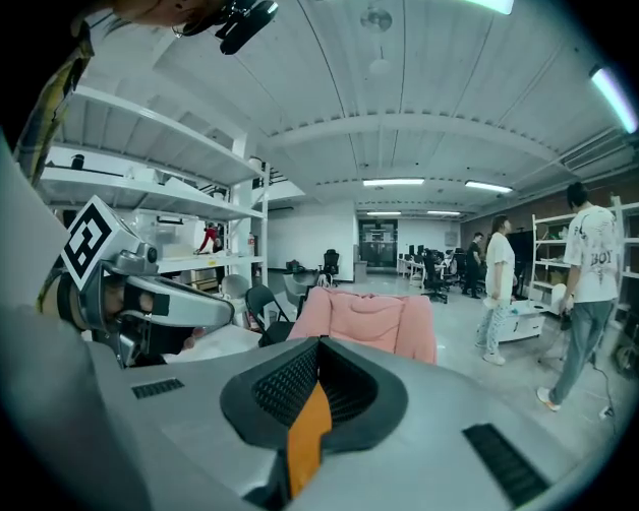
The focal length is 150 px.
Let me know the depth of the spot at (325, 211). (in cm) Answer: 489.9 cm.
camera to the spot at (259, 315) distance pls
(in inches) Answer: 60.2 in.
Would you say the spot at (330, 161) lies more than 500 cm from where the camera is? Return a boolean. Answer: False
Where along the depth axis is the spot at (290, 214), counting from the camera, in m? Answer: 5.165 m.
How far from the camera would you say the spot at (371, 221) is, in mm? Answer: 5257 mm.
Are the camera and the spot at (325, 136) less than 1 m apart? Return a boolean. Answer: False
